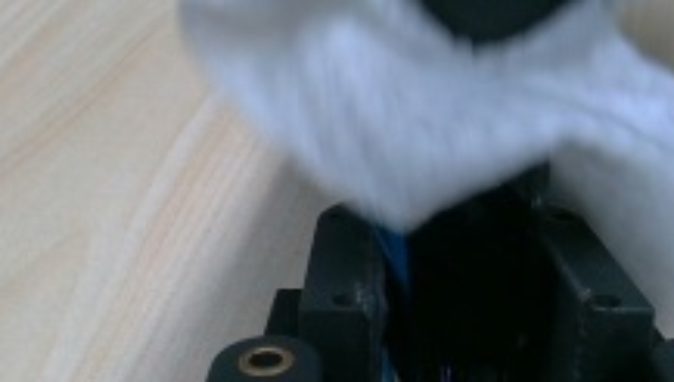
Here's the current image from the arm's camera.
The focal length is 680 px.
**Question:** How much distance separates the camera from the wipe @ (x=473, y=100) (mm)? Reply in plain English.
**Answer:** I'd estimate 72 millimetres.

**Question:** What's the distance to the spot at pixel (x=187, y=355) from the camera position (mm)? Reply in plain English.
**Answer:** I'd estimate 135 millimetres.

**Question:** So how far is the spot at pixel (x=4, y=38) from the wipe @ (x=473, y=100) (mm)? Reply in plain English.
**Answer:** roughly 174 millimetres

